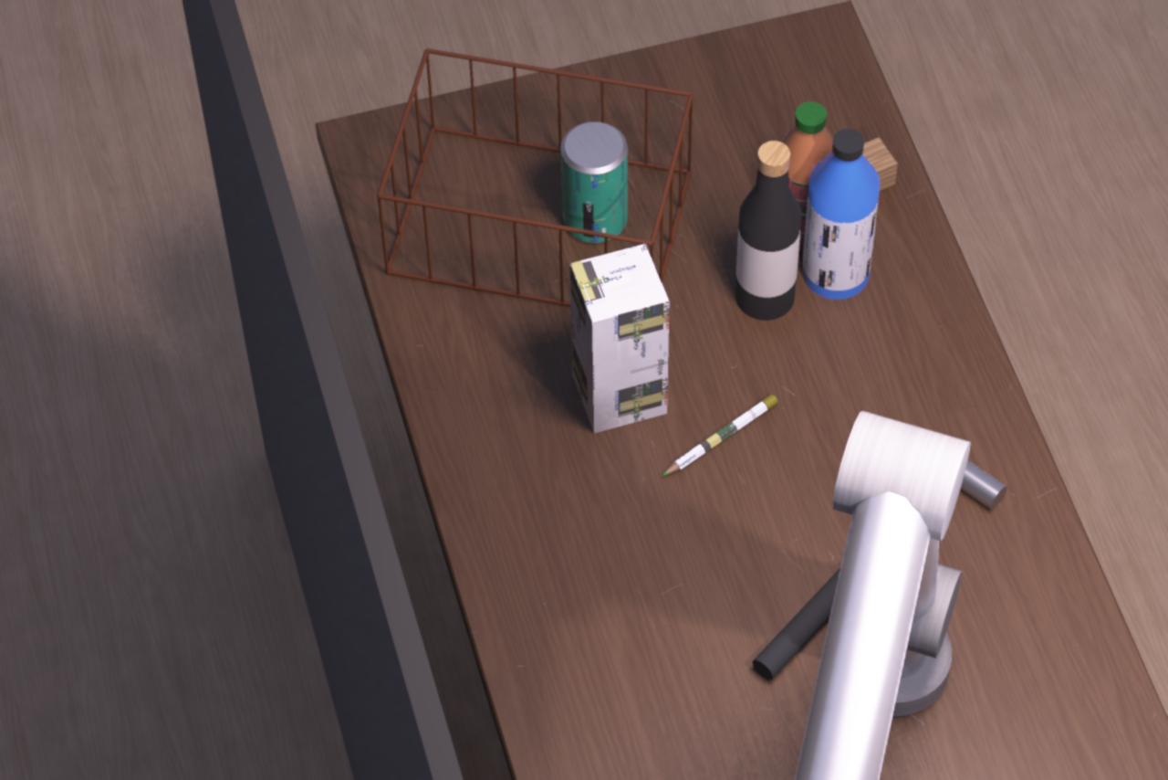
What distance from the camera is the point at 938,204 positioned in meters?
3.114

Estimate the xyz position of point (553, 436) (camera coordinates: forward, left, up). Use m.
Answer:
(2.962, 0.030, -0.045)

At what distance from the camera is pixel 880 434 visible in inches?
92.61

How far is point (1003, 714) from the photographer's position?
278.7cm

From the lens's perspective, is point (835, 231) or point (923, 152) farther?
point (923, 152)

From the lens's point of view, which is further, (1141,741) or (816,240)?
(816,240)

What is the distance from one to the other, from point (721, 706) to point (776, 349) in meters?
0.404

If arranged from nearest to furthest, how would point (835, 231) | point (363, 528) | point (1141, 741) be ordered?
point (363, 528)
point (1141, 741)
point (835, 231)

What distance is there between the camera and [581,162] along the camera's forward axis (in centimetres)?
299.5

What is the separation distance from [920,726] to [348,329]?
4.016 ft

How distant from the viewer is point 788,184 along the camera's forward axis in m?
3.006

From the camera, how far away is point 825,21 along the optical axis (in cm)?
325.2

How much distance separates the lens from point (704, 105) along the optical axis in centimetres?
319.0

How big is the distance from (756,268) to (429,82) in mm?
406

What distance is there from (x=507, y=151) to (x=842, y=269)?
0.390m

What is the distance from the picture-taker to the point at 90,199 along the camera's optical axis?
153.29 inches

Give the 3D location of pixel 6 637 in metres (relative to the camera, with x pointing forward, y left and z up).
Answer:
(3.538, 0.673, -0.288)
